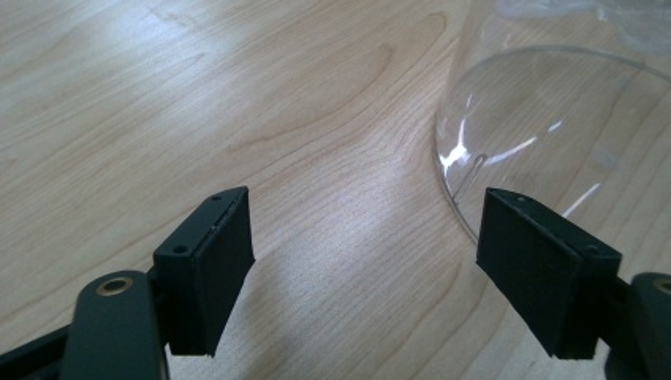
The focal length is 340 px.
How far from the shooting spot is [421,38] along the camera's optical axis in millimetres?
180

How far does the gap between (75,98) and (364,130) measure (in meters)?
0.133

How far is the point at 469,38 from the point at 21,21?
23.7 cm

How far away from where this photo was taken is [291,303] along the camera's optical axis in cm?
11.5

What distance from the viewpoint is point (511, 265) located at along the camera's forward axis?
0.281ft

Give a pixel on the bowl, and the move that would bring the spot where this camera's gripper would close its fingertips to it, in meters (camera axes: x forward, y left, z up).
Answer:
(554, 135), offset (0.038, -0.088, 0.032)

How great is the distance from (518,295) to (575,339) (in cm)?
1.6

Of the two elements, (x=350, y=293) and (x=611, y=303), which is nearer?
(x=611, y=303)

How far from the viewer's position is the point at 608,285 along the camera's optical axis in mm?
66

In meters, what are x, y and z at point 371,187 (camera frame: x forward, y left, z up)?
(0.137, -0.014, 0.001)

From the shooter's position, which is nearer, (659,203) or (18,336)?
(18,336)

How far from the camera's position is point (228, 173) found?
139 mm

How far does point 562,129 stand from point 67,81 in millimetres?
231

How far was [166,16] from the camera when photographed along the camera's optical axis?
185mm

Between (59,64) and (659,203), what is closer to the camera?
(659,203)

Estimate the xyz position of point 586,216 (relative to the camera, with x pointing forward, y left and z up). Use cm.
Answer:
(13.3, -9.8, -1.0)

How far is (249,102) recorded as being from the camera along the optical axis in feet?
0.515

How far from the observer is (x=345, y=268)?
121 mm
